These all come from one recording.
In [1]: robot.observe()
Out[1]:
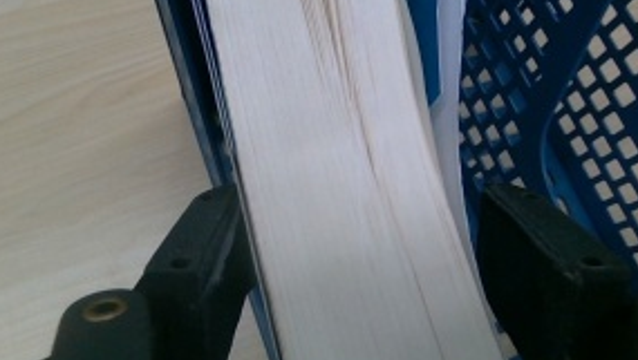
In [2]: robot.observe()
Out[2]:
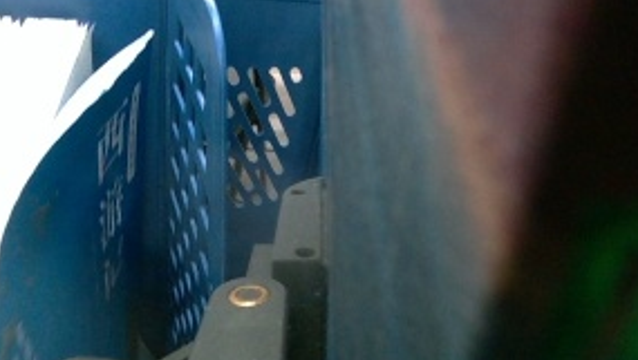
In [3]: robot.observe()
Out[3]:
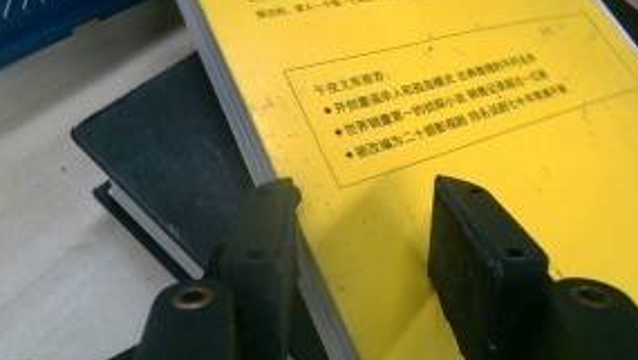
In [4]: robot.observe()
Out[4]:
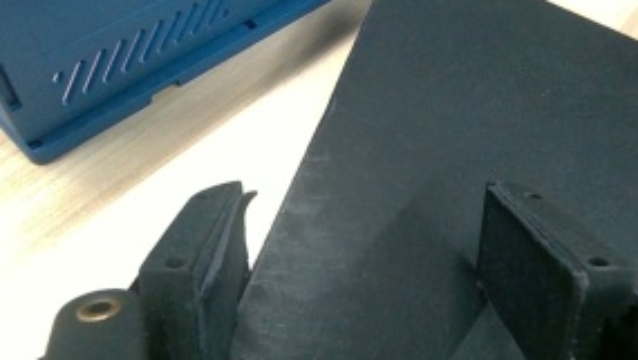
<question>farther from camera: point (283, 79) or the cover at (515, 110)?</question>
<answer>Point (283, 79).</answer>
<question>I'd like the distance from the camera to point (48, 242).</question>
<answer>12.8 cm.</answer>
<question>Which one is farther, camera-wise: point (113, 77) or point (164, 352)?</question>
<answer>Point (113, 77).</answer>
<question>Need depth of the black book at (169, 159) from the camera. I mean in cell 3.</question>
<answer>12.3 cm.</answer>
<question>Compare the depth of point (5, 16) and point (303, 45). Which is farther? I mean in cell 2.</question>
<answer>Point (303, 45).</answer>
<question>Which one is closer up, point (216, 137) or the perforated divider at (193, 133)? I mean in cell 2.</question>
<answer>Point (216, 137).</answer>
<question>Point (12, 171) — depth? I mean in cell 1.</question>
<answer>31.6 cm.</answer>
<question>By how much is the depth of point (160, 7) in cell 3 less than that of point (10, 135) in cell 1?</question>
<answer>13.3 cm.</answer>
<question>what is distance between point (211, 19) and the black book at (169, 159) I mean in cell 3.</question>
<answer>3.6 cm.</answer>
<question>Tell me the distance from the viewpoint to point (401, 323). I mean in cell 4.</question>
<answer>8.8 cm.</answer>
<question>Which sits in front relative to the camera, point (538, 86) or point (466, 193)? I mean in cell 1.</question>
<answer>Point (538, 86).</answer>
